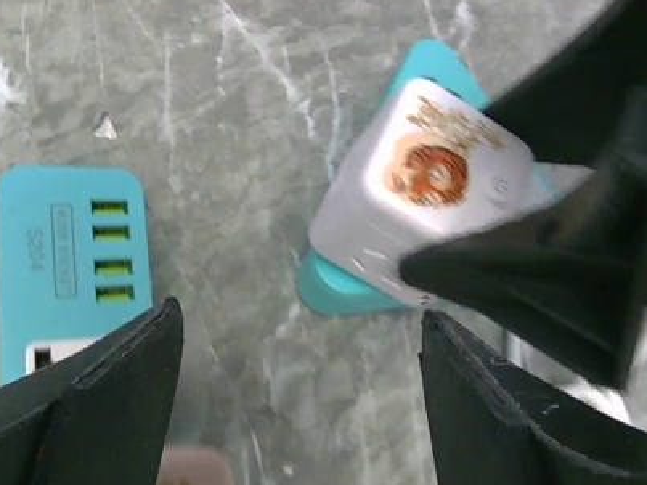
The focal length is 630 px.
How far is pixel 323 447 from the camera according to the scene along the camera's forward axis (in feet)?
0.86

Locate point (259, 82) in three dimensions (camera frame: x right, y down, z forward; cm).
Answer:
(-3.1, -7.7, 30.3)

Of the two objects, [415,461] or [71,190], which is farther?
[415,461]

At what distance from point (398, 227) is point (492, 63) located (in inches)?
8.69

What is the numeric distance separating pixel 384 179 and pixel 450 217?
0.081 feet

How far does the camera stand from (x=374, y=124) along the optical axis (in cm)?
22.4

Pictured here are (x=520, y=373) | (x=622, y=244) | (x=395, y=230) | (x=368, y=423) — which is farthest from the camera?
(x=368, y=423)

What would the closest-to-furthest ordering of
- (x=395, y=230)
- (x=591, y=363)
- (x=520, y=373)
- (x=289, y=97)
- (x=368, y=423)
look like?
(x=520, y=373), (x=591, y=363), (x=395, y=230), (x=368, y=423), (x=289, y=97)

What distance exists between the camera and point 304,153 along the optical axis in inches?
11.89

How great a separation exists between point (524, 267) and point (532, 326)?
2.9 cm

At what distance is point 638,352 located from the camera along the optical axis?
6.40 inches

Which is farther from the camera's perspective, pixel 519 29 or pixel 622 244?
pixel 519 29

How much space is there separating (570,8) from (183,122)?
0.30 m

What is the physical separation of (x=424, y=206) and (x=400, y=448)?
0.13m

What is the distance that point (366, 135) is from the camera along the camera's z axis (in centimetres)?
22.5

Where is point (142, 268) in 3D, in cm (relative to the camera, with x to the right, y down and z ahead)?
(-6.4, 0.9, 22.1)

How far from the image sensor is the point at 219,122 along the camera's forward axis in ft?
0.94

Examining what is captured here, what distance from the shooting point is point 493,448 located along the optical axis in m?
0.09

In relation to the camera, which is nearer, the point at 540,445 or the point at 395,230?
the point at 540,445

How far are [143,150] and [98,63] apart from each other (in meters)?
0.04

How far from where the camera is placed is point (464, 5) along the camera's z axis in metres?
0.39

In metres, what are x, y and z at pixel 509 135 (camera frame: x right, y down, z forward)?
(0.067, -0.038, 0.225)

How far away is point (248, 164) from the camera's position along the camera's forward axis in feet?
0.94
